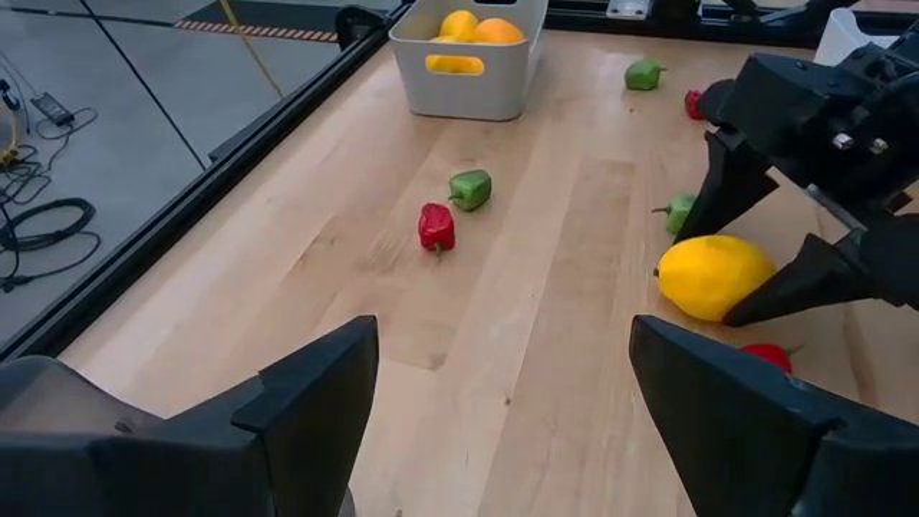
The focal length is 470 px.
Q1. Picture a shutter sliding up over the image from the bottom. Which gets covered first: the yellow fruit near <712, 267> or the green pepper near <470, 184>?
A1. the yellow fruit

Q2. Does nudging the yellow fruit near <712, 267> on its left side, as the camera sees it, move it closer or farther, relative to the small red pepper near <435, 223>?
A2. farther

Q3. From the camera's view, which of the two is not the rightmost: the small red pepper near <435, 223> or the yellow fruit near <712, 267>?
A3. the small red pepper

